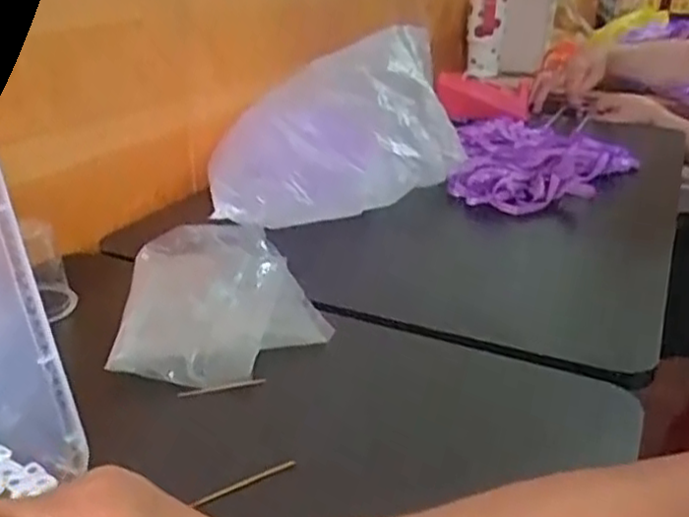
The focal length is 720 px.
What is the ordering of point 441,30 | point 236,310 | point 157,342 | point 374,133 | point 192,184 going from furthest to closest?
point 441,30, point 192,184, point 374,133, point 236,310, point 157,342

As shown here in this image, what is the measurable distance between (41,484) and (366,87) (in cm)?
52.4

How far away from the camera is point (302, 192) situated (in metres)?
0.676

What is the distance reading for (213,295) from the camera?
1.820ft

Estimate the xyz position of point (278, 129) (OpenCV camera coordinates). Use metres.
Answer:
(-0.067, -0.129, 0.721)

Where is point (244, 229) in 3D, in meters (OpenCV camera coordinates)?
(-0.090, -0.026, 0.649)

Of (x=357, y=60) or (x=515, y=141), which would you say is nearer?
(x=357, y=60)

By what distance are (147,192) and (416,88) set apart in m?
0.314

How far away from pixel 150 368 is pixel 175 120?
1.432 ft

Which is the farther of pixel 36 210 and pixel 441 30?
pixel 441 30

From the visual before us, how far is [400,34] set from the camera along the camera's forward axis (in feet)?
2.665

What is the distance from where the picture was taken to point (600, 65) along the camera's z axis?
1.555 m

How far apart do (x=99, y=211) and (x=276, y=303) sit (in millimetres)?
298

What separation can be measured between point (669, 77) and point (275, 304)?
136.1cm

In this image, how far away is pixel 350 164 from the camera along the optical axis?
714 mm

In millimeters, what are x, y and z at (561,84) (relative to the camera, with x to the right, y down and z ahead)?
(370, -297, 1228)

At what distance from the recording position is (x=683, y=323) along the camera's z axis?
1.139 metres

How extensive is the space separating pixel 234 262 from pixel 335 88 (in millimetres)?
238

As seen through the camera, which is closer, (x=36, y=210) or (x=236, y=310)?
(x=236, y=310)

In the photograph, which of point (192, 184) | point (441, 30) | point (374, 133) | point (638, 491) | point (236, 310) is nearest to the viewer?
point (638, 491)

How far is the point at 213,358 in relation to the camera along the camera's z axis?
48.5 cm

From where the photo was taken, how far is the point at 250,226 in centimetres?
65.5

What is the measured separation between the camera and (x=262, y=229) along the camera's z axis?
0.655 m
